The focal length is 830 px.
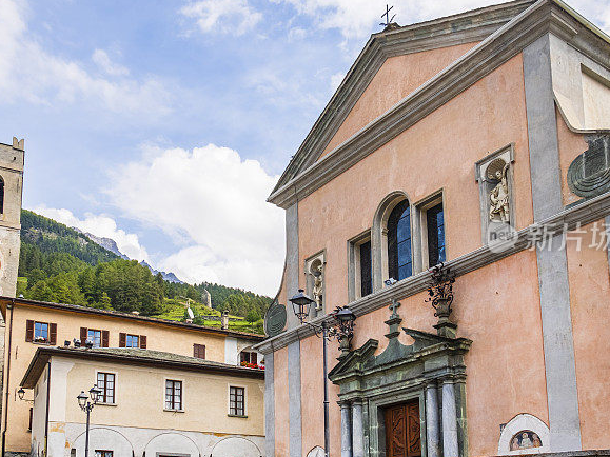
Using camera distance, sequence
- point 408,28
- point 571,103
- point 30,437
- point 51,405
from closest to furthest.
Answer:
point 571,103, point 408,28, point 51,405, point 30,437

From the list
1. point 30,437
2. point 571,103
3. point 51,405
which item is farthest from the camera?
point 30,437

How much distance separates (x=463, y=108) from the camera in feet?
56.4

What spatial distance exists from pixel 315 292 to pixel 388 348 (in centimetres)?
379

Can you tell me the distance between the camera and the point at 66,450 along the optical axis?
28.9 meters

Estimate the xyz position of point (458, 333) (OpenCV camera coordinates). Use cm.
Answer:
(297, 203, 1608)

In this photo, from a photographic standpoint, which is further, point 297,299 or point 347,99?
point 347,99

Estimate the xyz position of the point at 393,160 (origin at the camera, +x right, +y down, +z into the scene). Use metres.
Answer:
(2.02, -1.55, 19.06)

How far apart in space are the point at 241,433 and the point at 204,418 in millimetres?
1847

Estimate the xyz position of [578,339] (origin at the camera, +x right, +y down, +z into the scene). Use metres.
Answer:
(4.44, 1.80, 13.51)

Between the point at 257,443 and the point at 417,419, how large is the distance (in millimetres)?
18584

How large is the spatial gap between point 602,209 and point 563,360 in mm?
2562

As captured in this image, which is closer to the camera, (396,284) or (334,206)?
(396,284)

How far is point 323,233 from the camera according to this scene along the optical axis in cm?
2125

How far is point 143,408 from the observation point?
31.3 m

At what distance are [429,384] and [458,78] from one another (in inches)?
247

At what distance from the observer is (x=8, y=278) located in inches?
2023

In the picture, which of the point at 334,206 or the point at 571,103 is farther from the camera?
the point at 334,206

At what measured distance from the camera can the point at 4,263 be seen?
51.6 meters

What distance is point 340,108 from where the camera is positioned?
21475 millimetres

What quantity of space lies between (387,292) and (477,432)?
3920mm

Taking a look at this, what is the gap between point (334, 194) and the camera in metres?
21.2

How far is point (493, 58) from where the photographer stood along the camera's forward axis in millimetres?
16544
